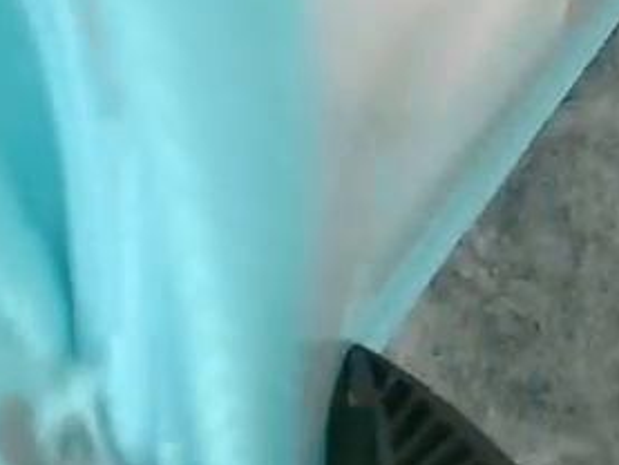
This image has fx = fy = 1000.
> Estimate depth: pixel (546, 421). No need to be exact.
about 21 cm
> Which of the two, pixel (394, 390) or pixel (575, 148), is further from the camera?
pixel (575, 148)
> Pixel (512, 226) and pixel (358, 419): which one is nearer to the camera?
pixel (358, 419)
> What's the depth to pixel (546, 175)? No need to be exact.
about 21 cm
> the depth at pixel (555, 103)? No need to be exact.
about 21 cm
> Distance, pixel (555, 103) to pixel (358, 419)? No need to be exact.
about 11 cm
